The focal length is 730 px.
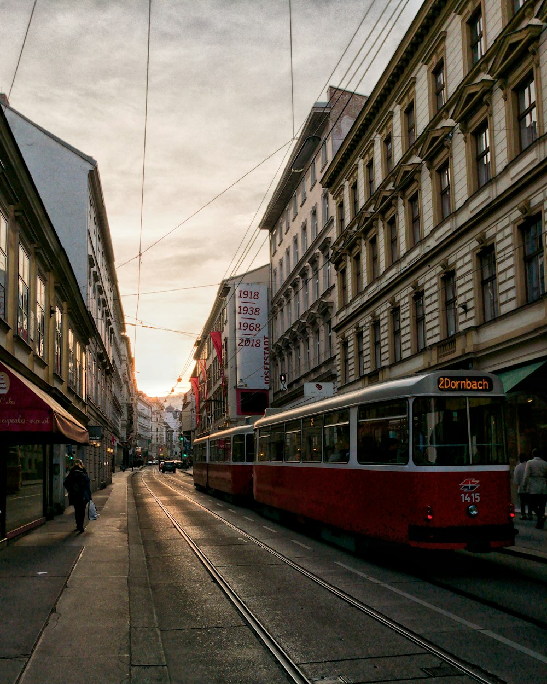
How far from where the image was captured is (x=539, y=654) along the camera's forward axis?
6281 millimetres

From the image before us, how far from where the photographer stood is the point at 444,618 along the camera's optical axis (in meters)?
7.73

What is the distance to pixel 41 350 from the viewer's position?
2045cm

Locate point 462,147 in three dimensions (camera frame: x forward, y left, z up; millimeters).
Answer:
(21547, -5590, 5751)

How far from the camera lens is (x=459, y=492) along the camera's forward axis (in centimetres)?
1050

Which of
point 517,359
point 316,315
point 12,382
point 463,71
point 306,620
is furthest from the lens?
point 316,315

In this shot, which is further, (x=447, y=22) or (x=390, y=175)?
(x=390, y=175)

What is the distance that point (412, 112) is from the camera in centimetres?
2597

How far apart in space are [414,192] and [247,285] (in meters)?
29.1

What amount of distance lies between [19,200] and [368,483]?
32.9 feet

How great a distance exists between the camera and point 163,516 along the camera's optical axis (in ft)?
74.5

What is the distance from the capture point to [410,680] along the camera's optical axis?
18.4ft

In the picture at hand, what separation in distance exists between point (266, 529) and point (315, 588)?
27.2 ft

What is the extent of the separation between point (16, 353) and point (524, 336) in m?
11.9

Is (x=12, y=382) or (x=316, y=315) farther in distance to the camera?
(x=316, y=315)

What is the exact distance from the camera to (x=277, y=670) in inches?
236

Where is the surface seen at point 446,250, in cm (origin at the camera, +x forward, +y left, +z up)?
(2250, -535, 281)

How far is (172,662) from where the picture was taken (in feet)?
20.5

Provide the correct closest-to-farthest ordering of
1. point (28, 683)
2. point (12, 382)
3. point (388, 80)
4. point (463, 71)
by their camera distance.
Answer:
point (28, 683)
point (12, 382)
point (463, 71)
point (388, 80)

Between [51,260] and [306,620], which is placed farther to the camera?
[51,260]

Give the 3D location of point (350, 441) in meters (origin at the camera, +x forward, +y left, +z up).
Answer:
(12.77, -1.35, -1.75)

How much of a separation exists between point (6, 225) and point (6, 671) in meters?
11.8

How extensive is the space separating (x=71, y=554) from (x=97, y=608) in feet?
16.5
